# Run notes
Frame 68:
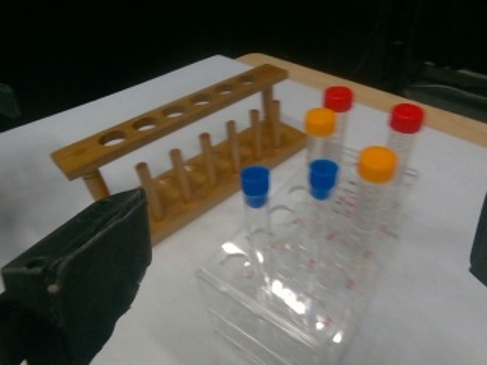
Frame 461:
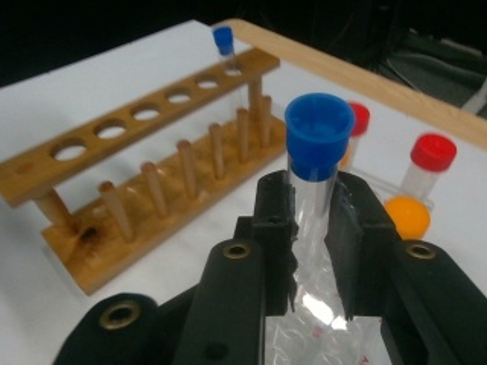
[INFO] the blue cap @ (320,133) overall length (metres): 0.019
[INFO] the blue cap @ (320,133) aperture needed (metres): 0.012
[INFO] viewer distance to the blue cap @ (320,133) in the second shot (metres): 0.068
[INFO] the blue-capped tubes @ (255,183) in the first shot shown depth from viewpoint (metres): 0.176
